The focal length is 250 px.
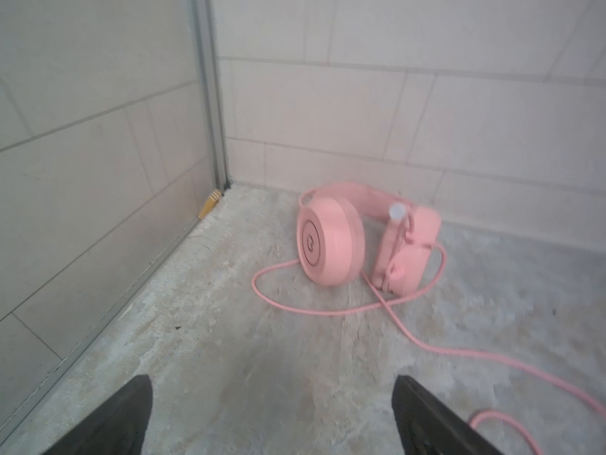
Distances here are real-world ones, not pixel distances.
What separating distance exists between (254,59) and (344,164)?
0.220 metres

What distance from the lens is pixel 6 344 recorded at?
0.206 meters

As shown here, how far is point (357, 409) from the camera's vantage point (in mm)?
226

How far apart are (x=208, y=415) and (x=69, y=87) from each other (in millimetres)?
329

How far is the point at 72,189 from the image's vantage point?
0.828 feet

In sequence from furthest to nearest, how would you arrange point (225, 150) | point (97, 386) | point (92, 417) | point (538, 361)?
point (225, 150) → point (538, 361) → point (97, 386) → point (92, 417)

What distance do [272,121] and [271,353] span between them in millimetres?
366

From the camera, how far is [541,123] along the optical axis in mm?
390

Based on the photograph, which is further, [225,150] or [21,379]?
[225,150]

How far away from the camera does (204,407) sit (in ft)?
0.686

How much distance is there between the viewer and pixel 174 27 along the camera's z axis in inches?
14.20

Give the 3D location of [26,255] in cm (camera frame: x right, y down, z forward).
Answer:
(-27.1, 2.5, 21.6)

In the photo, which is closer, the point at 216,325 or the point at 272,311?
the point at 216,325

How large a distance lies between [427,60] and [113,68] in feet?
1.304

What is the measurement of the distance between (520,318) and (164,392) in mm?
392

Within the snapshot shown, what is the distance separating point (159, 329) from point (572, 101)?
22.08 inches

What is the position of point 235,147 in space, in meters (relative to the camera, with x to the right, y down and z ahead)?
(-0.139, -0.149, 0.505)

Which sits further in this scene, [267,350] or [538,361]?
[538,361]

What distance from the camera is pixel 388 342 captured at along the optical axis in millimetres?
280

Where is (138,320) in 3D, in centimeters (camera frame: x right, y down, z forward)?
(-18.6, 9.8, 26.1)

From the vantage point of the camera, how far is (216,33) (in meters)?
0.405

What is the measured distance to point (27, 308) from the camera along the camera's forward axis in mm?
221

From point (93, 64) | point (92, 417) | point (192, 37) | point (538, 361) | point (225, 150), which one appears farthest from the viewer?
point (225, 150)
